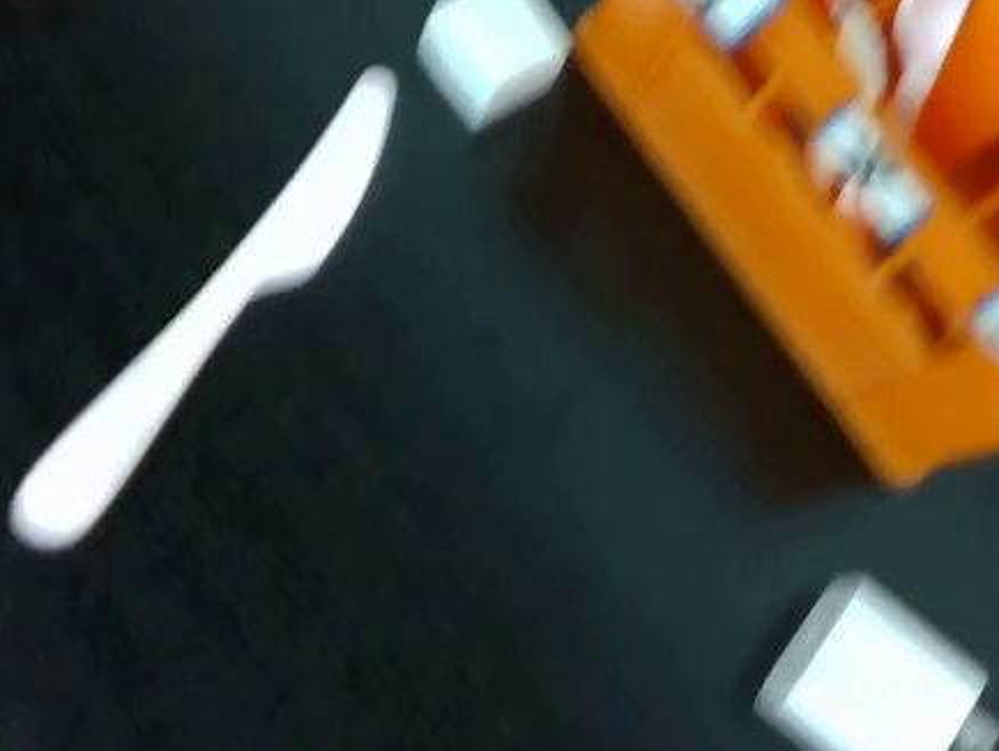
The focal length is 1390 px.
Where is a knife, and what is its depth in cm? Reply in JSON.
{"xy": [215, 314], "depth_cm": 42.3}
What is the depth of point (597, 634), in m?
0.43
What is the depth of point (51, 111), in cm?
42.4
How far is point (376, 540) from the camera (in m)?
0.42
